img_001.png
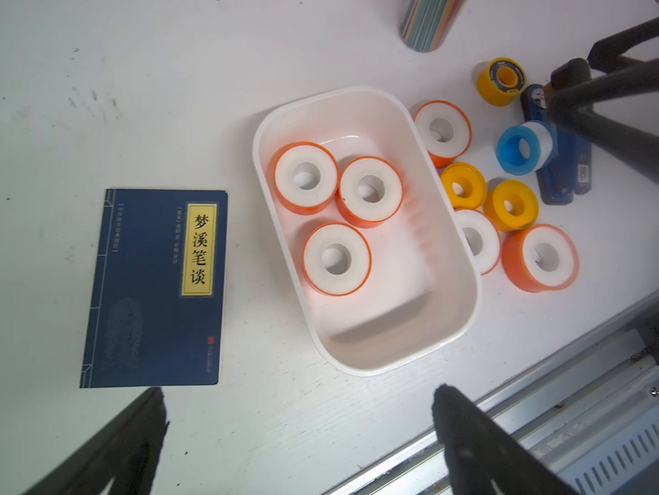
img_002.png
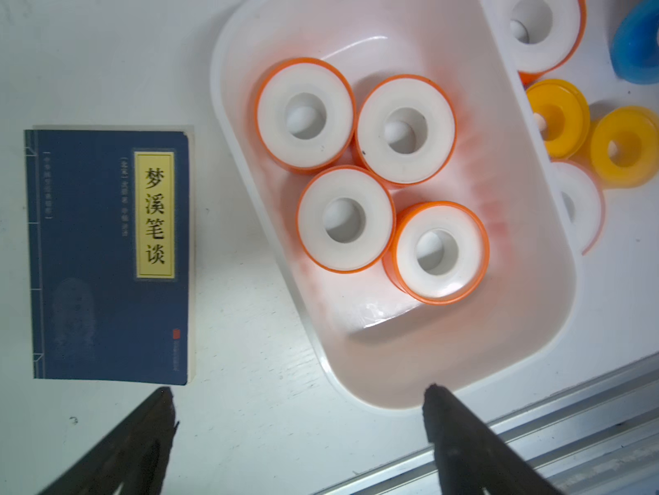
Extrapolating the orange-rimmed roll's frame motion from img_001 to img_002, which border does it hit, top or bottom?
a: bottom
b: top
b
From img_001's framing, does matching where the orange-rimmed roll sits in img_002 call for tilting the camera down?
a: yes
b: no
a
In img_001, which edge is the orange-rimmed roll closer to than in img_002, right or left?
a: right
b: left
a
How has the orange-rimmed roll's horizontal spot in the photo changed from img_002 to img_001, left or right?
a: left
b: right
b
